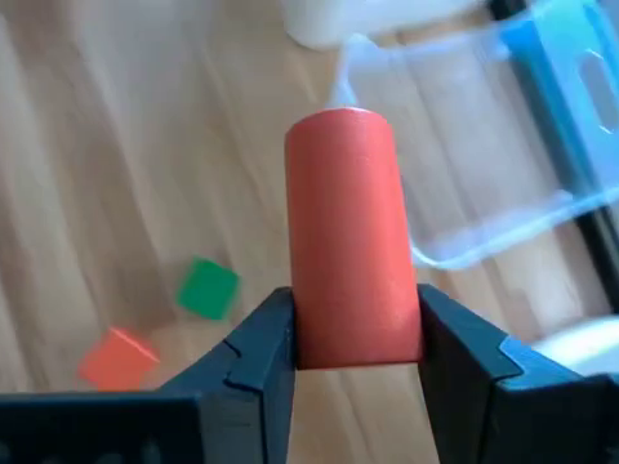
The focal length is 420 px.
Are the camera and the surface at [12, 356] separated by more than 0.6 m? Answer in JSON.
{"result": false}

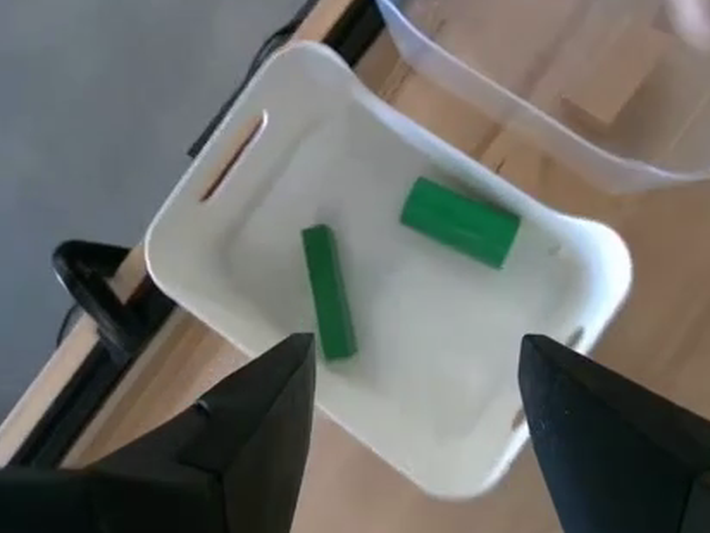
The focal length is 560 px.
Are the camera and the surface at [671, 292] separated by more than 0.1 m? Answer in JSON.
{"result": true}

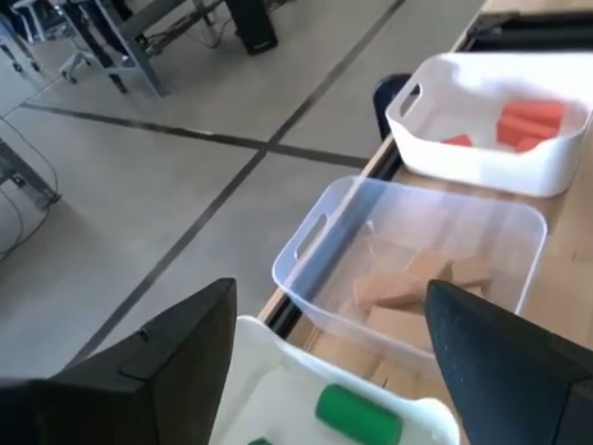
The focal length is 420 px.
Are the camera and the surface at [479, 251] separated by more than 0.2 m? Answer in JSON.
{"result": true}

